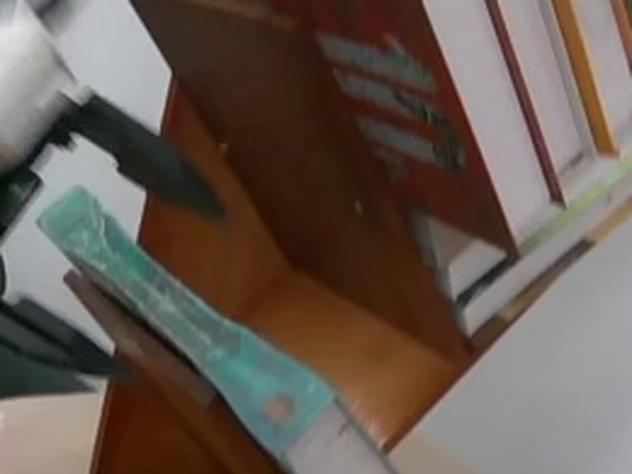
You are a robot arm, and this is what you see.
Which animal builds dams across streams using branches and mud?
The beaver
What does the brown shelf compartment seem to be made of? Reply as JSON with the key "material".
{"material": "wood"}
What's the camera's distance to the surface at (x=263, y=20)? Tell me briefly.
Close to 416 mm.
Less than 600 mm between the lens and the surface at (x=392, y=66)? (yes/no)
yes
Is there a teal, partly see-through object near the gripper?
Yes, a teal, partly see-through object lies close to the gripper.
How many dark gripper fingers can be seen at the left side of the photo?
Two fingers
